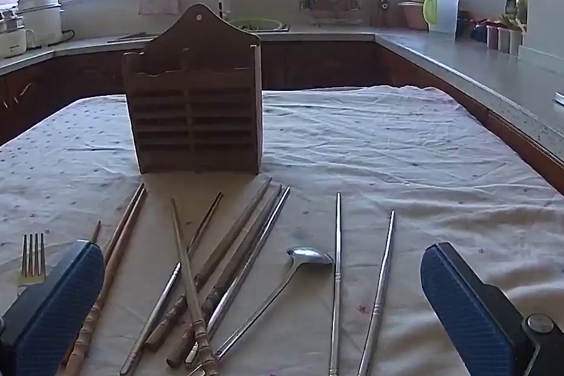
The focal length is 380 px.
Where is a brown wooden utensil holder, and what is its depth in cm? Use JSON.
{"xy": [193, 88], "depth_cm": 38.9}
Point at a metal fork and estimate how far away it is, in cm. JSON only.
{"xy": [32, 251], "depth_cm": 26.9}
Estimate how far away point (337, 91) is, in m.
0.736
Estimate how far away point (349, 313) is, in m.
0.216
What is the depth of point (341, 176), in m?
0.399
